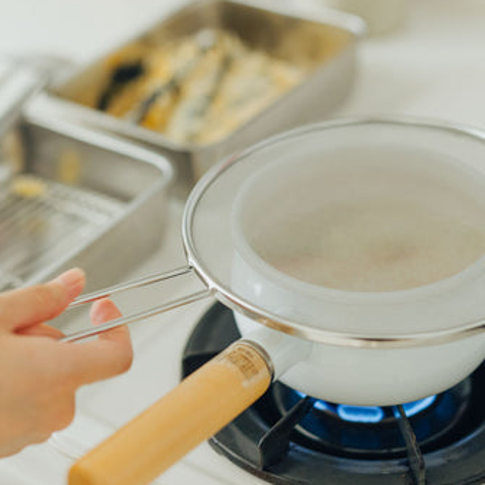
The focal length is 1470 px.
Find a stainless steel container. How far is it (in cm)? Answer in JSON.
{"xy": [256, 32], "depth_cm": 117.2}
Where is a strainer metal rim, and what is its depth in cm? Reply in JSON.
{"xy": [380, 340], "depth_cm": 67.9}
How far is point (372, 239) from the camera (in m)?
0.772
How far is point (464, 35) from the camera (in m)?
1.176
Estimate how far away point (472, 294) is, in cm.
71.5
